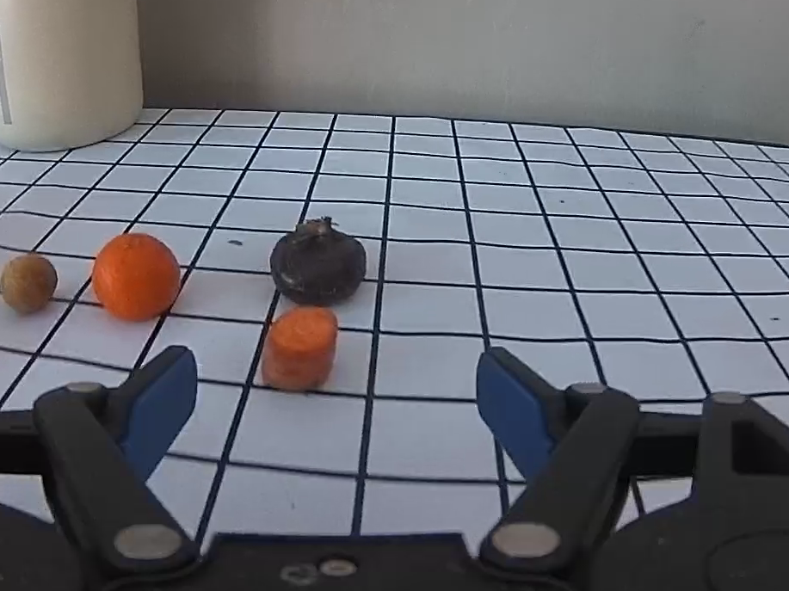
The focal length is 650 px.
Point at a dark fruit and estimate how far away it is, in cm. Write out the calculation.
Location: (318, 265)
Opposite edges: (282, 237), (353, 293)
Size in pixels = √((353 − 282)² + (293 − 237)²) = 90 px
Physical size ≈ 4.2 cm
Depth = focal length × physical size ÷ size in pixels = 650 × 4.2 ÷ 90 = 30.3 cm
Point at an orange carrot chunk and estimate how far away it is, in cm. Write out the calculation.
Location: (299, 350)
Opposite edges: (294, 390), (304, 306)
Size in pixels = √((304 − 294)² + (390 − 306)²) = 85 px
Physical size ≈ 3.3 cm
Depth = focal length × physical size ÷ size in pixels = 650 × 3.3 ÷ 85 = 25.2 cm
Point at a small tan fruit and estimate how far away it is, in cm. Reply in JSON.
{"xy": [27, 280], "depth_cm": 27.1}
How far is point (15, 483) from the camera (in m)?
0.174
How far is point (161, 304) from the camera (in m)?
0.277
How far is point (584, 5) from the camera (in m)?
0.505
